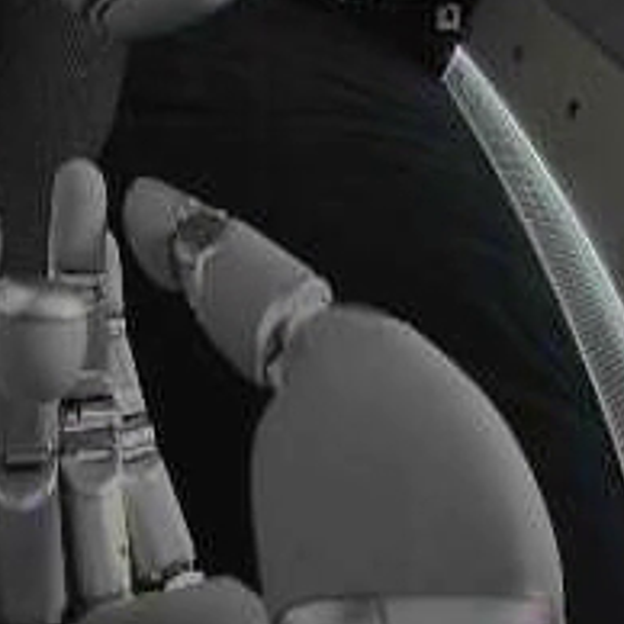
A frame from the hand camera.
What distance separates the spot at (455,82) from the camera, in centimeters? I'd estimate 251.7 centimeters.
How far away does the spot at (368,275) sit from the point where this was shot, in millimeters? Somewhere near 1211 millimeters.
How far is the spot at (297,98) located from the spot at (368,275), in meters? About 0.715 meters, straight-line.
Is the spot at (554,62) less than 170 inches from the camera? yes
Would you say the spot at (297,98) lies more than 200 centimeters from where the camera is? no
